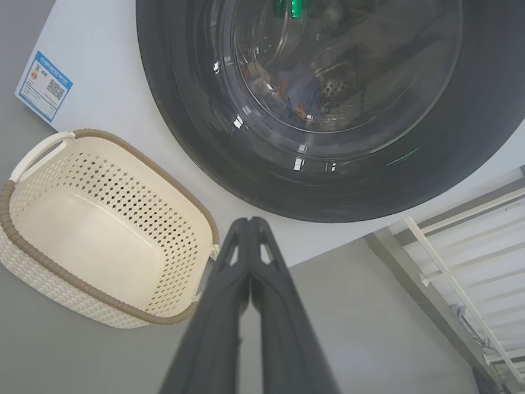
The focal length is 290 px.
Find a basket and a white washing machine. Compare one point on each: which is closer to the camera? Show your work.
Basket: pixel (108, 235), depth: about 51.7 cm
White washing machine: pixel (336, 93), depth: about 41.4 cm
Depths: 41.4 < 51.7
Answer: white washing machine
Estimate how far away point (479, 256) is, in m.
1.490
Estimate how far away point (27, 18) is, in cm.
59.8
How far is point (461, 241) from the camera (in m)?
1.469
